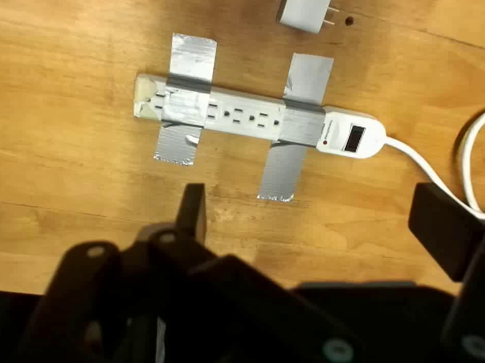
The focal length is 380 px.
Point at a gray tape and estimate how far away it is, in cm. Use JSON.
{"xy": [287, 154], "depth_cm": 47.7}
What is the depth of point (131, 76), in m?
0.419
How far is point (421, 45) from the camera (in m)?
0.430
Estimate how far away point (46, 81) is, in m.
0.413
